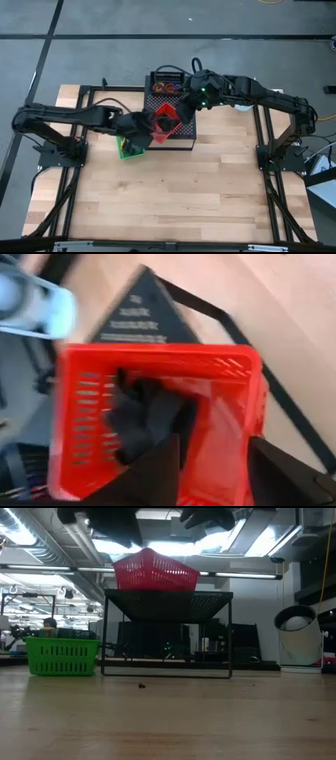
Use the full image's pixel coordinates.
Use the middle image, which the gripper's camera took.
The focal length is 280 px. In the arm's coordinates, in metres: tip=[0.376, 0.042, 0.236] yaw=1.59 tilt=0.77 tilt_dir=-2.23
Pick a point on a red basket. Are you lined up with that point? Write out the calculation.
Red basket: pixel (157, 426)
Where the gripper would land, going straight down: (327, 433)
Gap right in the picture ≈ -0.063 m
Gap up in the picture ≈ 0.007 m
Picture right, in the arm's axes = (cos(yaw), sin(yaw)) = (cos(1.59), sin(1.59)) = (-0.019, 1.000)
Picture up, in the arm's axes = (-sin(yaw), cos(yaw)) = (-1.000, -0.019)
Move = gap right × picture right + gap up × picture up = -0.063 × (-0.019, 1.000) + 0.007 × (-1.000, -0.019) = (-0.006, -0.063) m
New position = tip + move = (0.376, 0.042) + (-0.006, -0.063) = (0.370, -0.021) m
Distance to move = √((-0.006)² + (-0.063)²) = 0.063 m
Lined up (within 0.02 m)? 0.063 ≥ 0.02, so no
